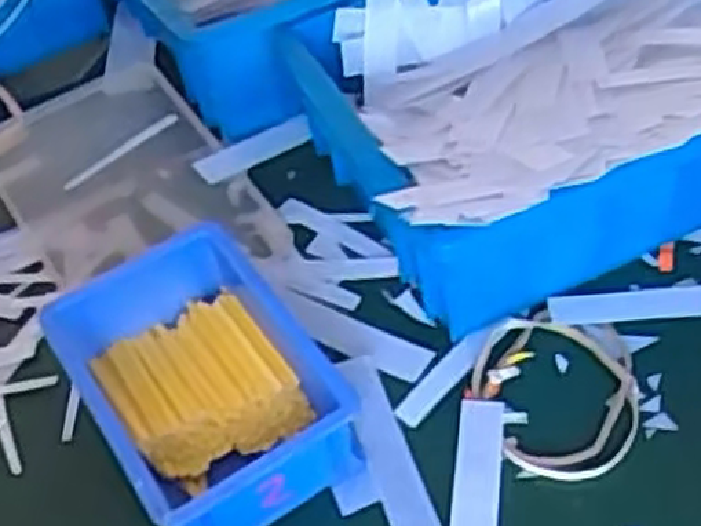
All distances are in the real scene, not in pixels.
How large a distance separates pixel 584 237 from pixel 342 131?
0.13 m

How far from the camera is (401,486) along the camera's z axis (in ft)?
1.65

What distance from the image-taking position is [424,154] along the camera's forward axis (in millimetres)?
524

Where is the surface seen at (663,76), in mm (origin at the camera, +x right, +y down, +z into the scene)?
(156, -93, 529)

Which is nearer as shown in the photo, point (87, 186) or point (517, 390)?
point (517, 390)

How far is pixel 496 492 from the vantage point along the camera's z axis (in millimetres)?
488

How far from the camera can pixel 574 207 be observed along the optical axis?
0.49m

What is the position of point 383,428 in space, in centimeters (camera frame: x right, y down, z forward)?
(1.6, 7.9, 52.3)

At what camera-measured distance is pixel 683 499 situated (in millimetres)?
471

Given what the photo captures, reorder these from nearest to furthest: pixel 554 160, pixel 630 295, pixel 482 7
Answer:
pixel 554 160, pixel 630 295, pixel 482 7

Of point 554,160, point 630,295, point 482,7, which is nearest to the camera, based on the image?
point 554,160

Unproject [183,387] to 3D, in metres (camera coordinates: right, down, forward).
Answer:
(-0.080, 0.060, 0.535)

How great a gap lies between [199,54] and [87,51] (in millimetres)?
178

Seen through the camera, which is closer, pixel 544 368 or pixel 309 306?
pixel 544 368

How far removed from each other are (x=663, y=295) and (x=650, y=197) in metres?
0.06

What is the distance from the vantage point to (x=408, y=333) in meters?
0.56

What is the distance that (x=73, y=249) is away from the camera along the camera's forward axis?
25.13 inches

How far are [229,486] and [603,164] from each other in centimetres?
21.2

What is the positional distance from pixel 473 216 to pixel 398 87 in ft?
0.55

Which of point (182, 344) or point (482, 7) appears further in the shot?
point (482, 7)

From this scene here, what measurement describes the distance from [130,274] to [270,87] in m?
0.15

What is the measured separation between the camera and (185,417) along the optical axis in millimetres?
517

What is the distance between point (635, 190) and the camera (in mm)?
500
